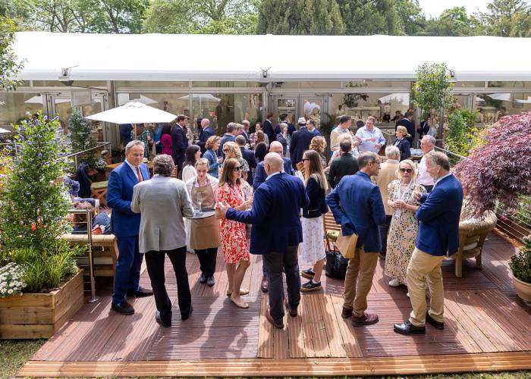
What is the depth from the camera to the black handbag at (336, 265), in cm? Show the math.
Edges: (336, 250), (336, 279)
Physical size across the view ≈ 35.8 cm
Size in the image = 279 − 250 = 29 px
Focal length ≈ 480 px
Depth = focal length × physical size / size in the image = 480 × 35.8 / 29 = 592.6 cm
